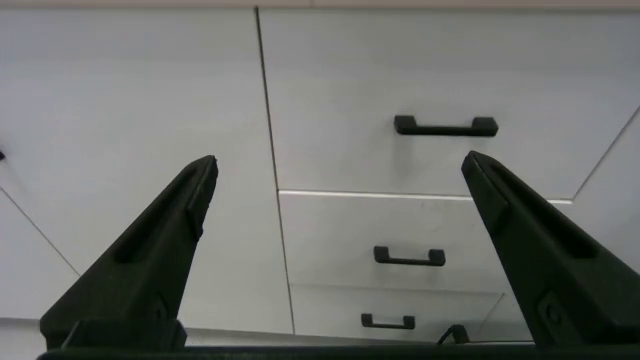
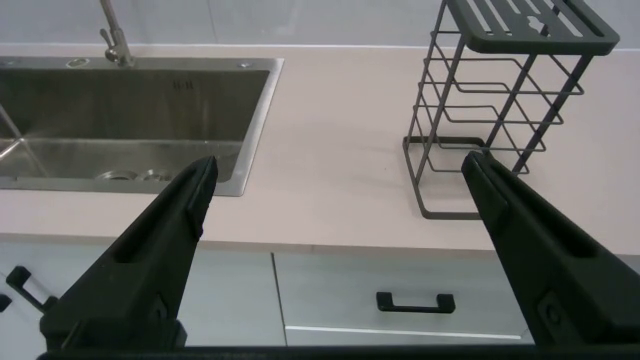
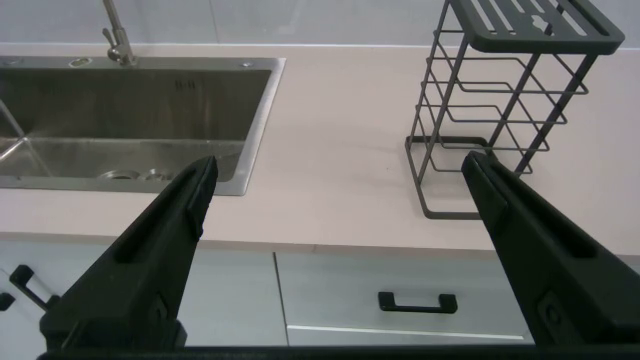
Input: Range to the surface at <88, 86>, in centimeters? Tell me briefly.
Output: Somewhere near 65.5 cm.
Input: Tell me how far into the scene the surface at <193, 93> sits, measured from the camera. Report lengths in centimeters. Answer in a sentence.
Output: It's roughly 65.0 cm from the lens.
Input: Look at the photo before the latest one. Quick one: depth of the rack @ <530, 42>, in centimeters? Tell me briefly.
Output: Looks like 25.9 cm.
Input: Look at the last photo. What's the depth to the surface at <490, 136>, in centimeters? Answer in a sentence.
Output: The camera is 48.9 cm from the surface at <490, 136>.
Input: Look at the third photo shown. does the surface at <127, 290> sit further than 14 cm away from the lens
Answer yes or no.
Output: no
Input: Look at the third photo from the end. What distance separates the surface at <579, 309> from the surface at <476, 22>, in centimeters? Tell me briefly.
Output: 26.3 cm
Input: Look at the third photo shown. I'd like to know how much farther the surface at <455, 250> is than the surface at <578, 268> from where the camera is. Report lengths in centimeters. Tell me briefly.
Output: By about 27.3 cm.
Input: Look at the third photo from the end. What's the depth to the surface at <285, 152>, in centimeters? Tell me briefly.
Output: About 39.0 cm.
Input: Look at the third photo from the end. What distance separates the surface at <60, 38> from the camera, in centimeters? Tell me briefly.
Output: 29.1 cm.
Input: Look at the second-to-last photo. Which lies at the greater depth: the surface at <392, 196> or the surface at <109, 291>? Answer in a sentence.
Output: The surface at <392, 196> lies farther out.
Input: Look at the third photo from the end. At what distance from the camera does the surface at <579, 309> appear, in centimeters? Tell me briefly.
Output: Somewhere near 7.3 cm.
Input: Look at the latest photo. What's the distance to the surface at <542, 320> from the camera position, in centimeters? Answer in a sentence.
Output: The depth is 8.5 cm.
